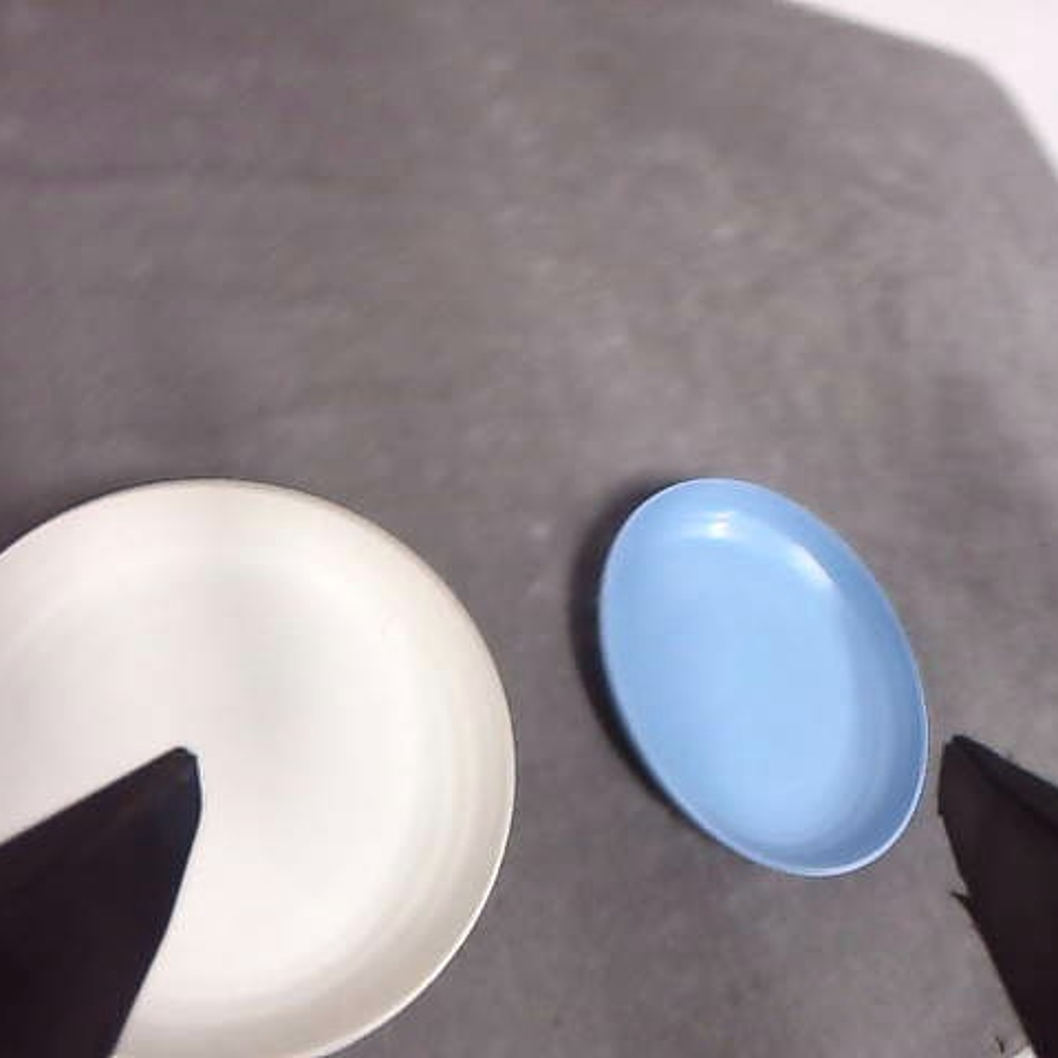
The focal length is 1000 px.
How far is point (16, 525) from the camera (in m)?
0.364
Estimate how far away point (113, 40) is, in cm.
48.2
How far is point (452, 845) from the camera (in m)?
0.387
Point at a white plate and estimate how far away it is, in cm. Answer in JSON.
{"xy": [241, 622], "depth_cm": 38.9}
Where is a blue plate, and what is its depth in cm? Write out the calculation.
Pixel: (757, 649)
Edges: (669, 488), (858, 866)
Size in pixels = √((858 - 669)² + (866 - 488)²) = 423 px
Actual size ≈ 19.9 cm
Distance = focal length · actual size / size in pixels = 1000 · 19.9 / 423 = 47.0 cm
